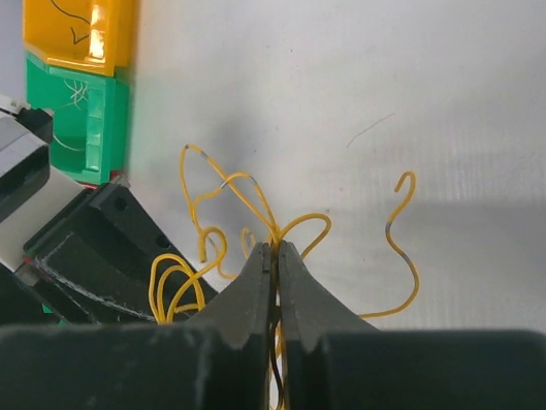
- true distance the surface at x=246, y=123 to the surface at x=148, y=273: 12.6 centimetres
- pixel of the single curl: x=414, y=266
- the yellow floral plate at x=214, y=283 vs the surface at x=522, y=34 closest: no yellow floral plate in this image
